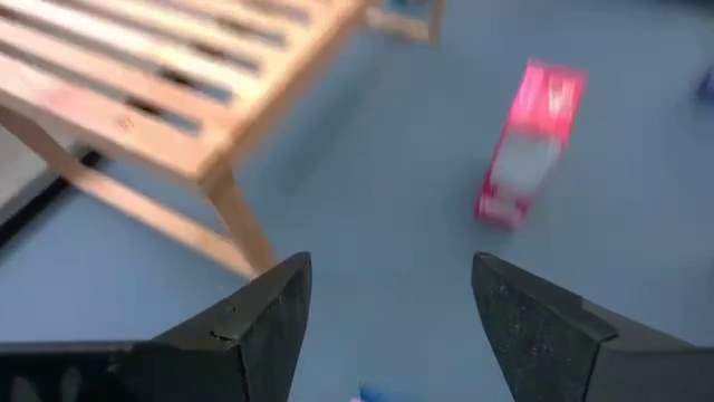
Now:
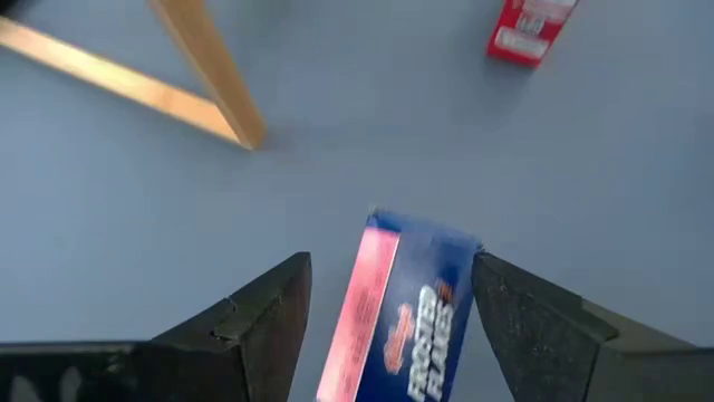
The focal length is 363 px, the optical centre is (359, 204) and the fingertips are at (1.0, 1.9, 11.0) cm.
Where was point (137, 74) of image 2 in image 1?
[183, 218]
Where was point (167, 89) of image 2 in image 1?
[205, 233]
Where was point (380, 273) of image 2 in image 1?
out of view
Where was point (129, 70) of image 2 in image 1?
[177, 215]
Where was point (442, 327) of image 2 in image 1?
out of view
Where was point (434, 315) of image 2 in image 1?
out of view
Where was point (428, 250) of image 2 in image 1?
out of view
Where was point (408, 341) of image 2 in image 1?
out of view
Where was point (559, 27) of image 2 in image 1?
[529, 201]
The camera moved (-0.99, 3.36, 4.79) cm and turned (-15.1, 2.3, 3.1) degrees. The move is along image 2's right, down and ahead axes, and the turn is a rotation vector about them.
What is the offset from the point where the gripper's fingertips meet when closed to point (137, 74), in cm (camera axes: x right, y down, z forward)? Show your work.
In image 1: (183, 218)
Lens distortion: small
Without the rotation = (183, 218) rotated by (15.1, -2.3, -3.1) degrees = (159, 131)
Shift in y = 131 - 74 = 57 px
Pixels from centre = 131 - 204 = -73 px
Depth = (focal length · move down - pixels from centre · move ahead) / shift = (363 · 3.36 - (-73) · 4.79) / 57 = (1219.68 - (-349.67)) / 57 = 1569.35 / 57 = 27.5 cm
Right of the camera ≈ -17.1 cm
Down from the camera ≈ -10.0 cm
Offset = (right, down, depth) - fingertips = (-17.1, -10.0, 27.5) - (1.0, 1.9, 11.0) = (-18.1, -11.9, 16.5) cm
Is that point where the fingertips would close? no
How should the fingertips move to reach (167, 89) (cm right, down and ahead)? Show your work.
In image 1: (205, 233)
Lens distortion: small
Without the rotation = (205, 233) rotated by (15.1, -2.3, -3.1) degrees = (185, 145)
Shift in y = 145 - 89 = 56 px
Pixels from centre = 145 - 204 = -59 px
Depth = (focal length · move down - pixels from centre · move ahead) / shift = (363 · 3.36 - (-59) · 4.79) / 56 = (1219.68 - (-282.61)) / 56 = 1502.29 / 56 = 26.8 cm
Right of the camera ≈ -14.3 cm
Down from the camera ≈ -8.6 cm
Offset = (right, down, depth) - fingertips = (-14.3, -8.6, 26.8) - (1.0, 1.9, 11.0) = (-15.3, -10.5, 15.8) cm
Is that point where the fingertips would close? no
